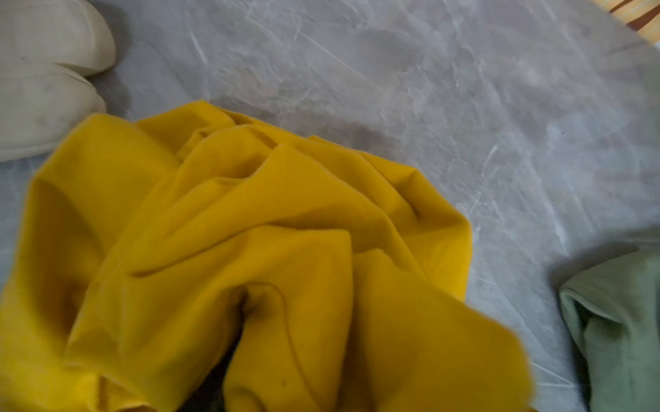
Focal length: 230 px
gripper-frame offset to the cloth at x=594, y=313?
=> Right by 17.5 cm / down by 4.0 cm / forward by 4.1 cm.
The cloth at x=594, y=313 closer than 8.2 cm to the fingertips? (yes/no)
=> No.
